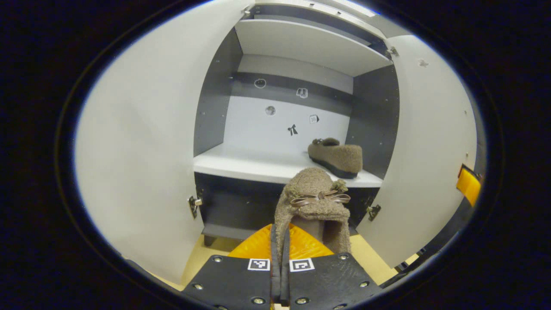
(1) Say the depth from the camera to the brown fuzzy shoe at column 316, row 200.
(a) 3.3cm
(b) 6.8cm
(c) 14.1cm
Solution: (c) 14.1cm
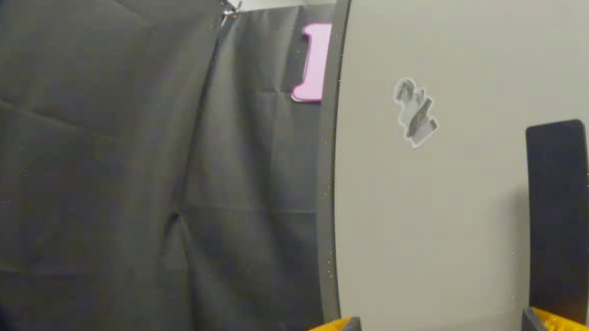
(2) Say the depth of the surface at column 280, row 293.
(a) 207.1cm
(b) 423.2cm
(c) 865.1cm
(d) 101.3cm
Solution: (d) 101.3cm
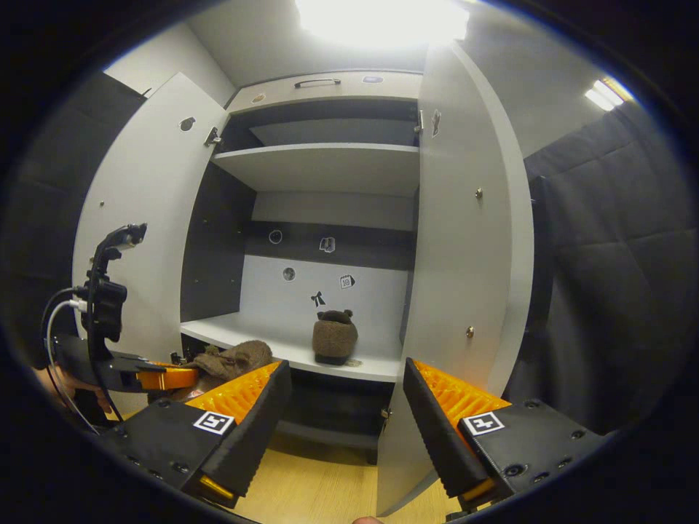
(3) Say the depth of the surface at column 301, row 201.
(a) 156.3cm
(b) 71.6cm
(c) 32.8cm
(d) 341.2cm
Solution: (b) 71.6cm
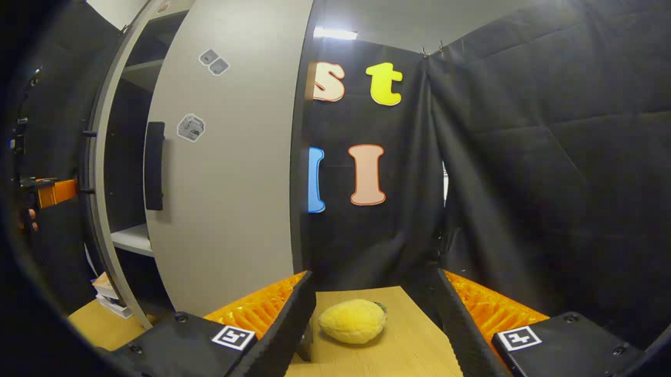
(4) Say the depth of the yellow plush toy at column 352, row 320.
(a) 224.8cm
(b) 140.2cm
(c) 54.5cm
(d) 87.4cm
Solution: (c) 54.5cm
